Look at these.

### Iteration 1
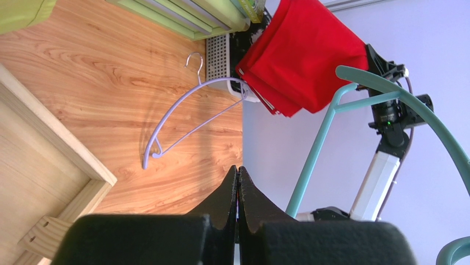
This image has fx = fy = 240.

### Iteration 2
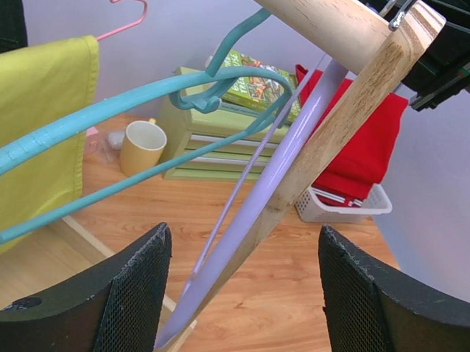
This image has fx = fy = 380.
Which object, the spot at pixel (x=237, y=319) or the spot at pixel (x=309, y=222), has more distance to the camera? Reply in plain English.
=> Depth comparison of the spot at pixel (x=237, y=319) and the spot at pixel (x=309, y=222): the farther is the spot at pixel (x=309, y=222).
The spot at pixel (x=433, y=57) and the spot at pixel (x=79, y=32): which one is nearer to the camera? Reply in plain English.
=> Between the spot at pixel (x=79, y=32) and the spot at pixel (x=433, y=57), the nearer to the camera turns out to be the spot at pixel (x=433, y=57).
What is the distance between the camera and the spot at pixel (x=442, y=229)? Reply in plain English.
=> Seen from the camera, the spot at pixel (x=442, y=229) lies at a depth of 93.1 cm.
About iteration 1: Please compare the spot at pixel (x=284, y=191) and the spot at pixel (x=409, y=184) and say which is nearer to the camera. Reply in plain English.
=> Between the spot at pixel (x=284, y=191) and the spot at pixel (x=409, y=184), the one that comes first in depth is the spot at pixel (x=409, y=184).
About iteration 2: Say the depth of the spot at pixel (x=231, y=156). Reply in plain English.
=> The spot at pixel (x=231, y=156) sits 86.4 cm from the camera.
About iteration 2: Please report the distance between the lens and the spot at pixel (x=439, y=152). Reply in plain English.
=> The distance from the camera to the spot at pixel (x=439, y=152) comes out to 95.9 cm.
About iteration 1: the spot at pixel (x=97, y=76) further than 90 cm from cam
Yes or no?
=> no
